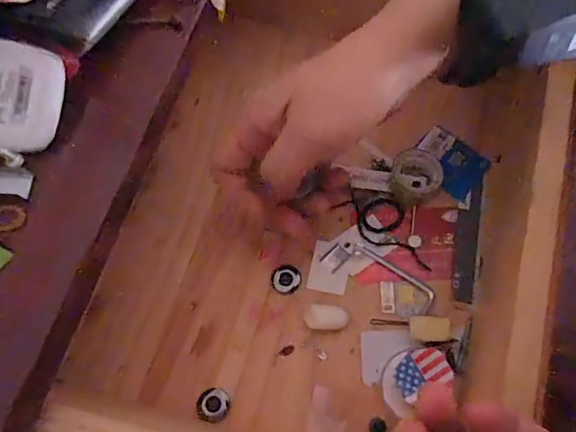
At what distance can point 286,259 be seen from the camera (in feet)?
1.004

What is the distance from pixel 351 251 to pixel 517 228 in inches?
4.47

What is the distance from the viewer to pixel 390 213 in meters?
0.308

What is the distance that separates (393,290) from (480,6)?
169mm

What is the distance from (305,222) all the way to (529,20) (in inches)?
6.98

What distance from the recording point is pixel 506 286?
265 mm

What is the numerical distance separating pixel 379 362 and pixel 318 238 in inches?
3.74

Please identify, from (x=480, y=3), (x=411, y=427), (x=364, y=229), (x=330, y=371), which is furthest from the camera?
(x=364, y=229)

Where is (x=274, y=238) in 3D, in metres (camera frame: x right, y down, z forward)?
(-0.007, 0.016, 0.311)

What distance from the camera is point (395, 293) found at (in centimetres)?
28.4

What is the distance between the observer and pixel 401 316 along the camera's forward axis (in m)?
0.277

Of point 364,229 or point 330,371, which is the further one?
point 364,229

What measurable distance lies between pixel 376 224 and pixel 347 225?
0.066ft

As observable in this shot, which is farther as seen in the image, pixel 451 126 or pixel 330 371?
pixel 451 126

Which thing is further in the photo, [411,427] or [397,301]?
[397,301]

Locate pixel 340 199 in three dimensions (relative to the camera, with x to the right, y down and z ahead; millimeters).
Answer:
(39, -11, 314)

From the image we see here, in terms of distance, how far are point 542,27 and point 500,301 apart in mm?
158

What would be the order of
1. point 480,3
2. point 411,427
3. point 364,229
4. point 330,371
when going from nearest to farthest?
point 480,3 → point 411,427 → point 330,371 → point 364,229

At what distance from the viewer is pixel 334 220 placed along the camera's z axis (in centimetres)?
31.0

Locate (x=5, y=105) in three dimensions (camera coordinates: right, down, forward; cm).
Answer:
(-12.1, -4.6, 22.5)

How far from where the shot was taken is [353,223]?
308 millimetres

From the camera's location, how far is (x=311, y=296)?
0.292 m

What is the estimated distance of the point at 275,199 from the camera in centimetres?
31.6
